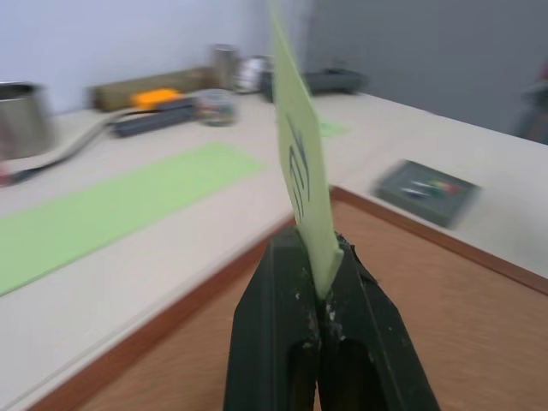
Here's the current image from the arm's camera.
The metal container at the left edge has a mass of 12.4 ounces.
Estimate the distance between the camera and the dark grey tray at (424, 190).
The dark grey tray at (424, 190) sits about 369 millimeters away.
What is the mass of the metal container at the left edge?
The metal container at the left edge has a mass of 12.4 ounces.
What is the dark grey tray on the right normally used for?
Holding small items
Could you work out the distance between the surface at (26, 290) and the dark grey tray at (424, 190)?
374 millimeters or so.
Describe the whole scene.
A black gripper points out over a brown surface with a raised edge, pinching a pale green slip with dark marks on it. Beyond it is a white surface with a long light-green strip, a dark grey tray holding small colourful items, and a blurry group of objects at the back left, including a metal container and something orange. The walls behind are pale and grey.
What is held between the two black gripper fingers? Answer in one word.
Paper
